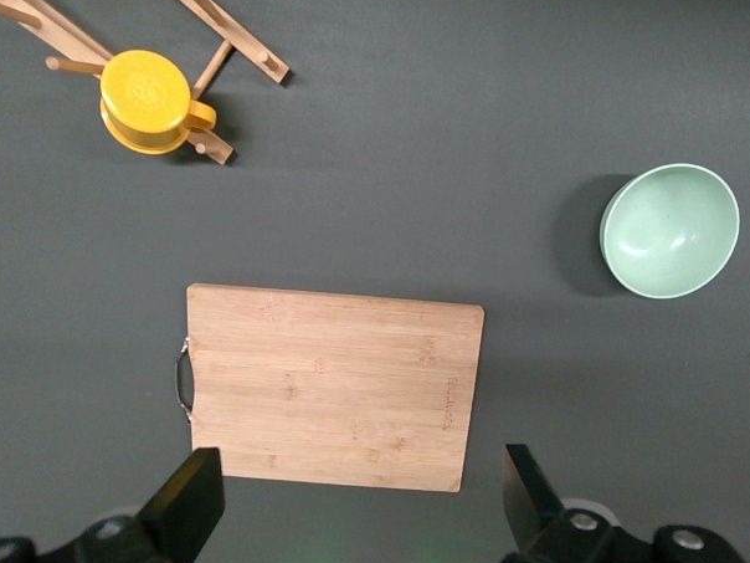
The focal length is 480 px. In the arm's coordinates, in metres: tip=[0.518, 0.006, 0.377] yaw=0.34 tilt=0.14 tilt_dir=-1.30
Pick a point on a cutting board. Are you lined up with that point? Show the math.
Cutting board: at (323, 388)
Where the gripper would land: (388, 272)
Offset right in the picture ~ -0.078 m
Offset up in the picture ~ -0.134 m
Picture right, in the arm's axes = (cos(yaw), sin(yaw)) = (cos(0.34), sin(0.34)) = (0.943, 0.333)
Picture up, in the arm's axes = (-sin(yaw), cos(yaw)) = (-0.333, 0.943)
Move = offset right * picture right + offset up * picture up = -0.078 * (0.943, 0.333) + (-0.134) * (-0.333, 0.943) = (-0.029, -0.152) m
New position = tip + move = (0.518, 0.006) + (-0.029, -0.152) = (0.489, -0.146) m
Distance to move = sqrt((-0.029)**2 + (-0.152)**2) = 0.155 m
Lined up (within 0.02 m)? 0.155 >= 0.02, so no
